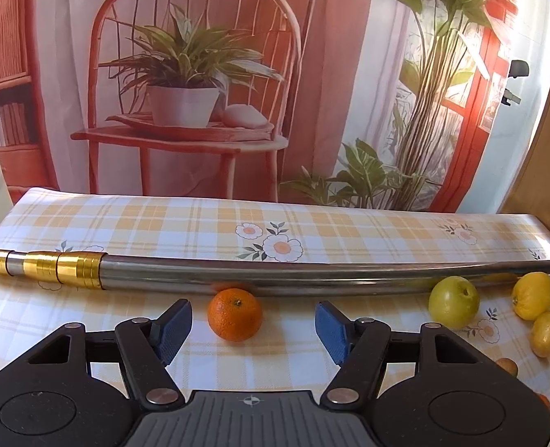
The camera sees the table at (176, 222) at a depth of 0.304 meters.
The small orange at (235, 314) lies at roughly 0.193 meters from the camera.
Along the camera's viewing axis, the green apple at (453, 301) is 0.217 meters out.
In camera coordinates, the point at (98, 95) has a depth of 0.503 meters.
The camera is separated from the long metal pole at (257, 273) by 0.229 meters.
